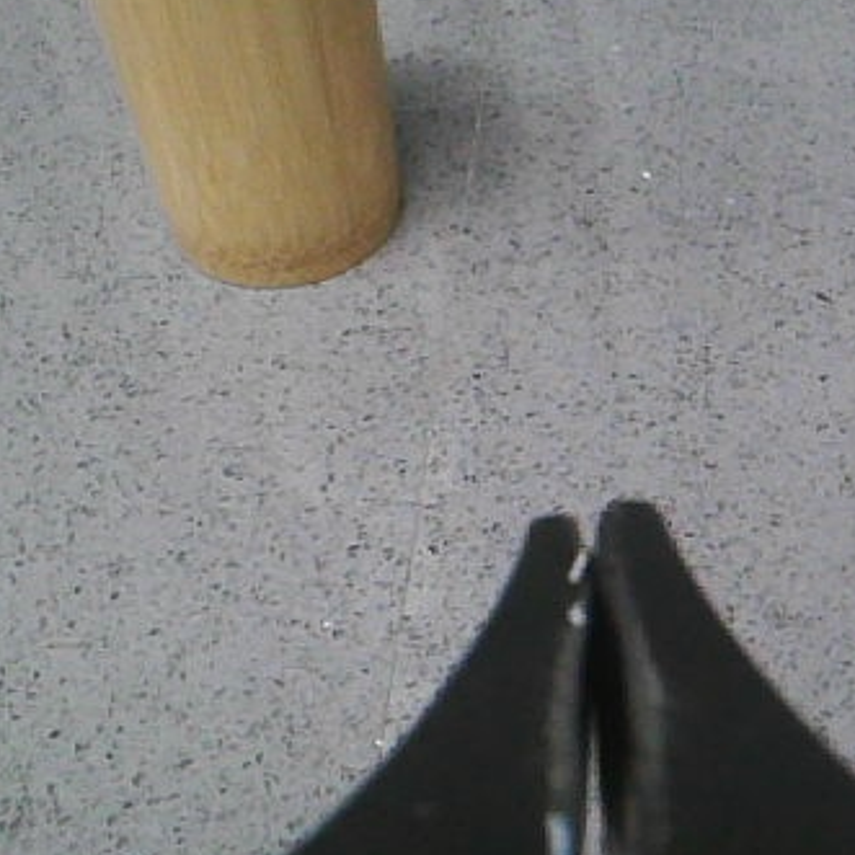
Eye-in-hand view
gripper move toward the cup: 94 mm left / 6 mm up / 235 mm forward
